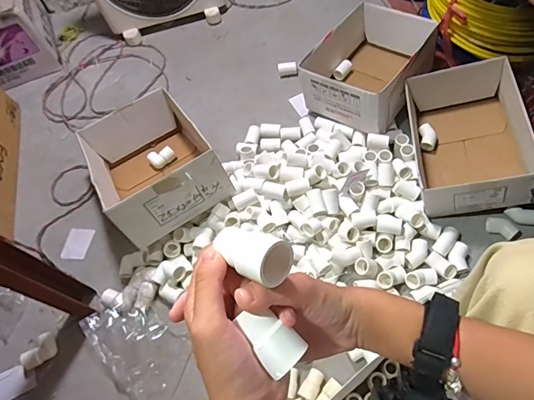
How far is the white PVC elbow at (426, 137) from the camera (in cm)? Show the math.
Edge pixels: (426, 122), (430, 151)
Physical span ≈ 6.8 cm
Span in pixels = √((430 − 426)² + (151 − 122)²) = 29 px
Focal length ≈ 410 px
Distance from the camera = focal length × physical span / span in pixels = 410 × 6.8 / 29 = 96.1 cm
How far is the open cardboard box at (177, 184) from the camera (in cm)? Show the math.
Edge pixels: (115, 110), (185, 223)
Physical span ≈ 28.4 cm
Span in pixels = √((185 − 115)² + (223 − 110)²) = 133 px
Distance from the camera = focal length × physical span / span in pixels = 410 × 28.4 / 133 = 87.5 cm
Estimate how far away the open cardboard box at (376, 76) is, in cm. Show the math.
Edge pixels: (402, 12), (327, 118)
Physical span ≈ 32.2 cm
Span in pixels = √((402 − 327)² + (118 − 12)²) = 130 px
Distance from the camera = focal length × physical span / span in pixels = 410 × 32.2 / 130 = 101.6 cm
